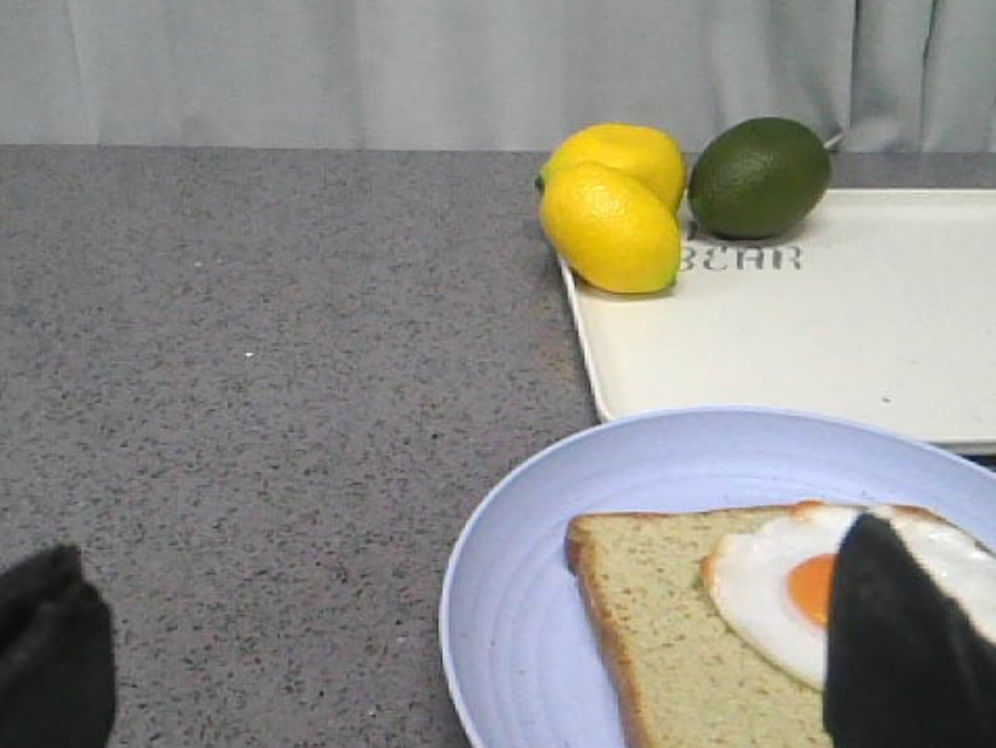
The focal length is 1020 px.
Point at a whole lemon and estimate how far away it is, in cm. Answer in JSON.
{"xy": [617, 235], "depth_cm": 51.2}
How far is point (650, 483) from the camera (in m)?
0.393
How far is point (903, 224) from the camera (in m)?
0.624
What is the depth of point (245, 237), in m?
0.592
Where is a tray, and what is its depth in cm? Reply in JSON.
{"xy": [938, 316], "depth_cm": 53.0}
